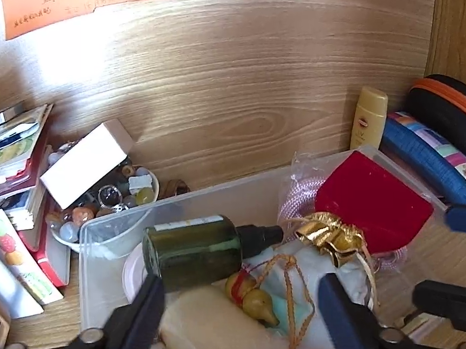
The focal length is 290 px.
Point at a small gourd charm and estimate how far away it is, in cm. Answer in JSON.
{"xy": [257, 300], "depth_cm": 15.2}
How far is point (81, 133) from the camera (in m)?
0.243
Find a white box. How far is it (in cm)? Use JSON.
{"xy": [85, 171], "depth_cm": 19.5}
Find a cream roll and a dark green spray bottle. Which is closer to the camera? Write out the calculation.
Cream roll: pixel (214, 342), depth ≈ 13.0 cm
Dark green spray bottle: pixel (196, 249), depth ≈ 15.7 cm
Compare the depths: 13.0 < 15.7
Answer: cream roll
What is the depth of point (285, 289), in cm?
16.2
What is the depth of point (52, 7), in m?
0.158
